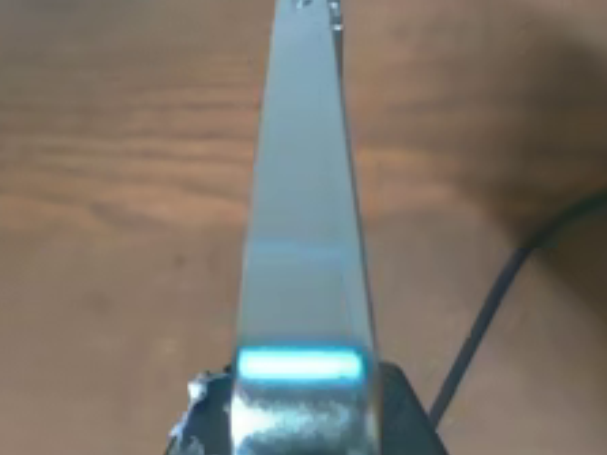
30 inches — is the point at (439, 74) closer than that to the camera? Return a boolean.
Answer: True
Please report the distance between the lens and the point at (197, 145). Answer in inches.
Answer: Roughly 16.1 inches
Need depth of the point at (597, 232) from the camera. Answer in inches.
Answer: Roughly 13.3 inches
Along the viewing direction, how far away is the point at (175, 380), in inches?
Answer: Roughly 14.2 inches
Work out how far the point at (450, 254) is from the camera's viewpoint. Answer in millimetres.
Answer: Roughly 351 millimetres
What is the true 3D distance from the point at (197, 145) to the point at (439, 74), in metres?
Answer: Roughly 0.115 metres
